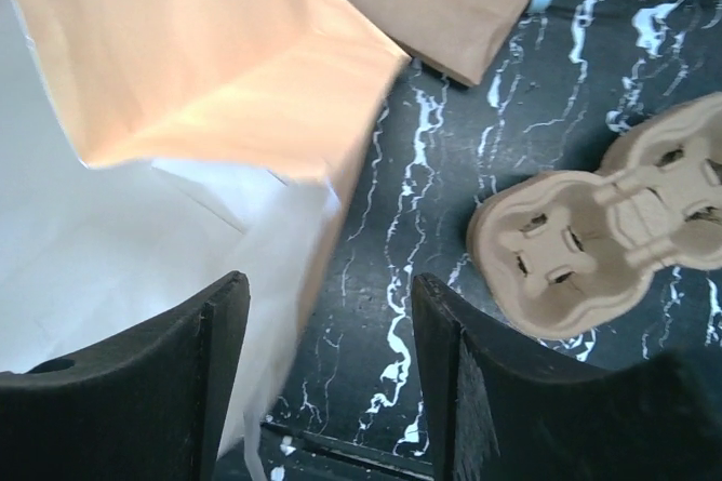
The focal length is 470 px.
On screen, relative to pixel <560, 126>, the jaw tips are lower.
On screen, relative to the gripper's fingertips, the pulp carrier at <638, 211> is higher.
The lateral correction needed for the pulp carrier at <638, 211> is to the right.
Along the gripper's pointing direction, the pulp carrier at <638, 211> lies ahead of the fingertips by 123 mm.
